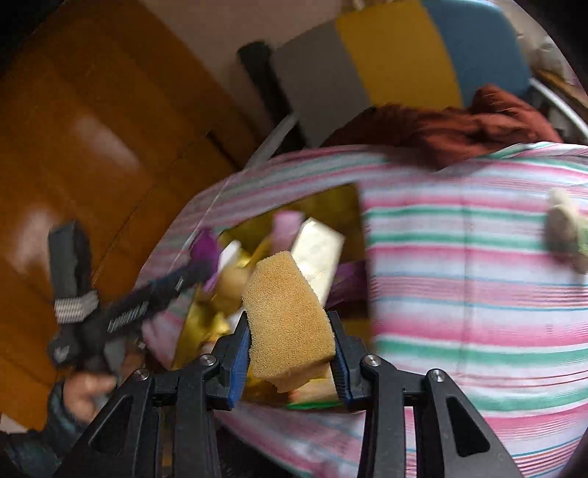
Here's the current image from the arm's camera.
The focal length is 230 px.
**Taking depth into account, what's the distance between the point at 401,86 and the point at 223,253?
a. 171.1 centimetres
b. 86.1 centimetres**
b

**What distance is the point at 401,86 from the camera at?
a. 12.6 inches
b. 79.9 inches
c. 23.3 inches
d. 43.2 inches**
c

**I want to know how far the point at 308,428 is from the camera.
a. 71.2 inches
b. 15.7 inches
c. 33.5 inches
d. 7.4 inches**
d

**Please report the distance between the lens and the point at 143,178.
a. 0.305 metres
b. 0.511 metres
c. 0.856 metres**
c

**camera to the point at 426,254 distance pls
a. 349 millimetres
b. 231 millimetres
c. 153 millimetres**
b

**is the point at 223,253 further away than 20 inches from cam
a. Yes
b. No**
b

